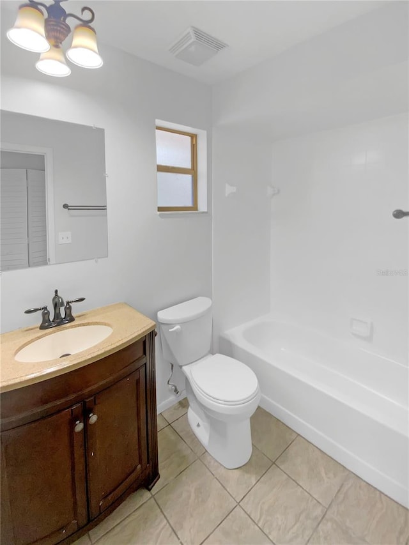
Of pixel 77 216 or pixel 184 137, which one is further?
pixel 184 137

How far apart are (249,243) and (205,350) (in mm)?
1051

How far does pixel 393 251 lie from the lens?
6.55ft

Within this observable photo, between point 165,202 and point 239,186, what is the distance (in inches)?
26.9

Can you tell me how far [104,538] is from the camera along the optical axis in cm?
130

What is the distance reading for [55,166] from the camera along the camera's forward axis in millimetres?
1453

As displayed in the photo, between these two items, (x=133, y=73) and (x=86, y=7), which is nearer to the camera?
(x=86, y=7)

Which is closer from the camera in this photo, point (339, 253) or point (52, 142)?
point (52, 142)

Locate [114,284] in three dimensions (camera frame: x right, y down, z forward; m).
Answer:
(-0.56, 0.07, 1.73)

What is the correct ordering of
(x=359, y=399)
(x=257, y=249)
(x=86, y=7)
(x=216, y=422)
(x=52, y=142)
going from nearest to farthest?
(x=86, y=7) → (x=52, y=142) → (x=216, y=422) → (x=359, y=399) → (x=257, y=249)

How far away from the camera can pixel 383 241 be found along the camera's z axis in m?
2.04

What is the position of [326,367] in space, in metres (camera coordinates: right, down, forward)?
(1.04, 0.81, 2.38)

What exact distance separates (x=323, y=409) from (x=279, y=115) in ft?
6.28

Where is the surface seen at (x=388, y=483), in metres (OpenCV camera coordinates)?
(0.96, 1.11, 1.47)

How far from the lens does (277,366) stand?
198 cm

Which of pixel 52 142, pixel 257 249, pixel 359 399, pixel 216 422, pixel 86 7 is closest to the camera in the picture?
pixel 86 7

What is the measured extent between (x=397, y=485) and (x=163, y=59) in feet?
8.86

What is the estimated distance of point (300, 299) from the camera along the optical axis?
104 inches

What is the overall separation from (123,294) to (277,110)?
1524mm

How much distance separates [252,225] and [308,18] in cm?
143

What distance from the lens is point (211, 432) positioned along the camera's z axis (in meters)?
1.74

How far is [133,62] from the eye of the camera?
5.45ft

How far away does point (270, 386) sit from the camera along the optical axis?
2.06 meters
